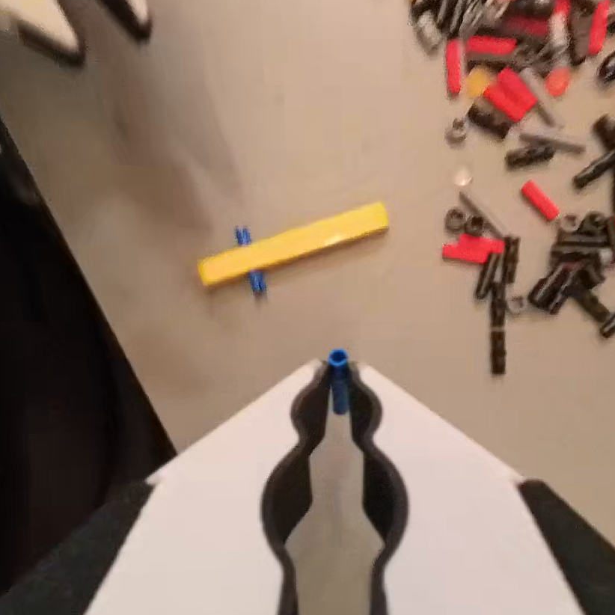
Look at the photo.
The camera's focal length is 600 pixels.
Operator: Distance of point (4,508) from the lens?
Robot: about 26.9 centimeters
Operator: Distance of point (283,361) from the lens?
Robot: about 23.0 centimeters
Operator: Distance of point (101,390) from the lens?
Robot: about 31.5 centimeters
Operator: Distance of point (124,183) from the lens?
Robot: about 24.4 centimeters
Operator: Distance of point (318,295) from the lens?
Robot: about 23.1 centimeters
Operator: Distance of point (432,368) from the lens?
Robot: about 22.2 centimeters
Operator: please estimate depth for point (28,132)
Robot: about 25.0 centimeters
